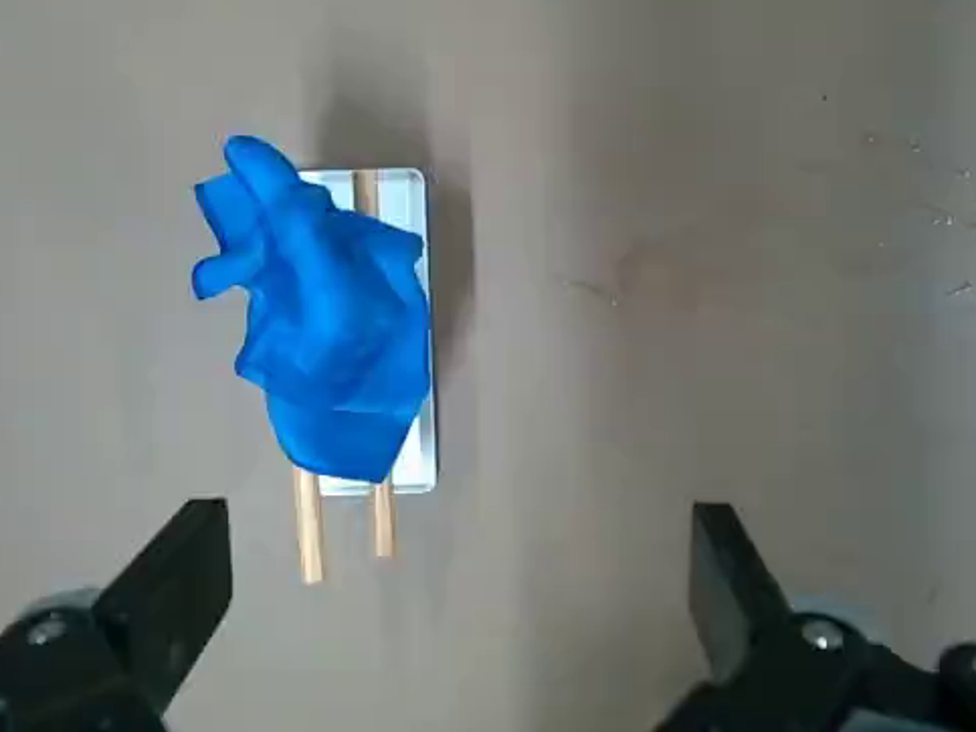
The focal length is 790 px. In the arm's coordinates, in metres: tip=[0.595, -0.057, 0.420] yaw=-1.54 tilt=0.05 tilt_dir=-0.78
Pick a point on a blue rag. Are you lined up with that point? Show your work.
Blue rag: pixel (334, 350)
Spot straight below the gripper: (485, 276)
Error right in the image: about -0.077 m
Error up in the image: about -0.019 m
Image right, in the arm's axes = (cos(yaw), sin(yaw)) = (cos(-1.54), sin(-1.54)) = (0.031, -1.000)
Image up, in the arm's axes = (-sin(yaw), cos(yaw)) = (1.000, 0.031)
Move = error right * image right + error up * image up = -0.077 * (0.031, -1.000) + (-0.019) * (1.000, 0.031) = (-0.021, 0.076) m
Target = tip + move = (0.595, -0.057) + (-0.021, 0.076) = (0.574, 0.019) m
Length of the move = sqrt((-0.021)^2 + 0.076^2) = 0.079 m
Lined up (within 0.02 m)? 0.079 >= 0.02, so no
